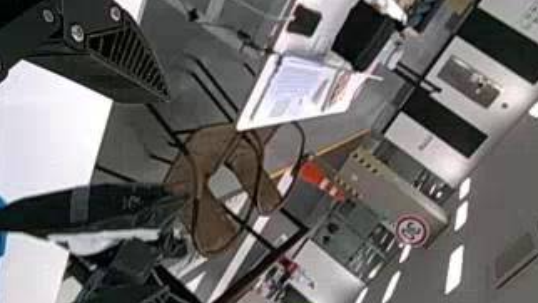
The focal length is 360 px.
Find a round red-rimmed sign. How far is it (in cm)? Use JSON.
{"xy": [411, 225], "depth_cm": 484.8}
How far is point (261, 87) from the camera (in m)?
1.10
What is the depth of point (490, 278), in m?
3.96
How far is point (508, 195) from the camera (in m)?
5.33
